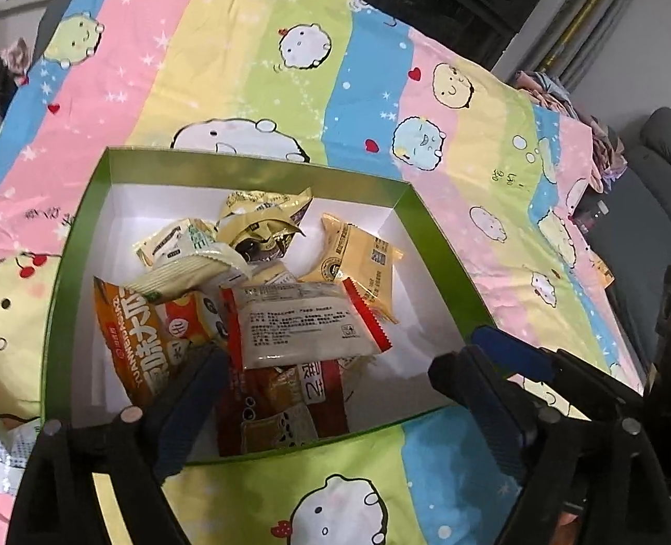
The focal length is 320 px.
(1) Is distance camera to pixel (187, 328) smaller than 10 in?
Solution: yes
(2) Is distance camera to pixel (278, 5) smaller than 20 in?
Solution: yes
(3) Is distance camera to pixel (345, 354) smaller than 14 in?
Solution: yes
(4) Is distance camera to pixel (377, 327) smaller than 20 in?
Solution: yes
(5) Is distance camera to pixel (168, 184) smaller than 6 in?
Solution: no
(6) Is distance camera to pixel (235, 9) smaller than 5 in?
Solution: no
